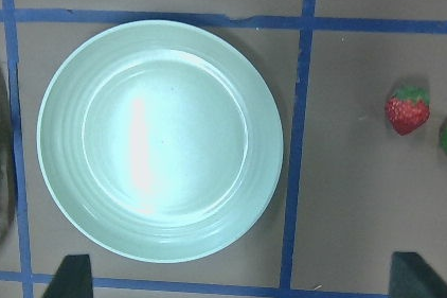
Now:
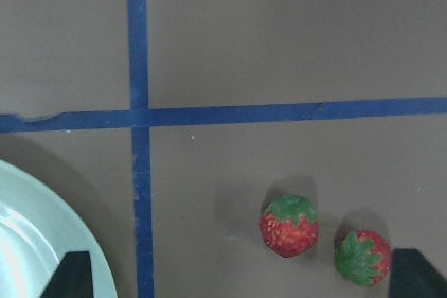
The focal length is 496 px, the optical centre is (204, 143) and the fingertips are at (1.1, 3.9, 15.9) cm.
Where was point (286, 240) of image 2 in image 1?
[406, 115]
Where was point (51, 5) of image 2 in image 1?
out of view
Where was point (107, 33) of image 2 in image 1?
out of view
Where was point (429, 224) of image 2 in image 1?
out of view
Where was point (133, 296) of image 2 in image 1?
[287, 154]
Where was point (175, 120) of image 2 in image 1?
[331, 26]
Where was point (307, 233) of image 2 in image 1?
[422, 111]
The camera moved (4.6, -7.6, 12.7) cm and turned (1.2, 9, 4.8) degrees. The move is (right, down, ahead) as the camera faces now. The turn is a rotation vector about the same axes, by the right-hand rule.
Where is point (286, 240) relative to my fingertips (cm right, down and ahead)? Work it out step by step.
In image 1: (406, 115)
Lens distortion: small
Without the rotation = (406, 115) rotated by (-1.2, -9, -4.8) degrees = (317, 114)
Disparity in y = 114 - 240 = -126 px
Pixels from centre = 114 - 143 = -29 px
Depth = (focal length × move down - pixels from centre × move ahead) / disparity = (496 × (-7.6) - (-29) × 12.7) / (-126) = (-3769.6 - (-368.3)) / (-126) = -3401.3 / (-126) = 27.0 cm
Right of the camera = (x - centre x) × depth / focal length = (286 - 204) × 27.0 / 496 = 4.5 cm
Down from the camera = (y - centre y) × depth / focal length = (240 - 143) × 27.0 / 496 = 5.3 cm
Offset = (right, down, depth) - fingertips = (4.5, 5.3, 27.0) - (1.1, 3.9, 15.9) = (3.4, 1.4, 11.1) cm
Between the fingers? no
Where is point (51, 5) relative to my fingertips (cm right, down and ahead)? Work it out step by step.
In image 1: out of view, so can't triangulate
Depth by eye ≈ 25.0 cm
Right of the camera = (x - centre x) × depth / focal length = (51 - 204) × 25.0 / 496 = -7.7 cm
Down from the camera = (y - centre y) × depth / focal length = (5 - 143) × 25.0 / 496 = -7.0 cm
Offset = (right, down, depth) - fingertips = (-7.7, -7.0, 25.0) - (1.1, 3.9, 15.9) = (-8.8, -10.9, 9.1) cm
Between the fingers? no
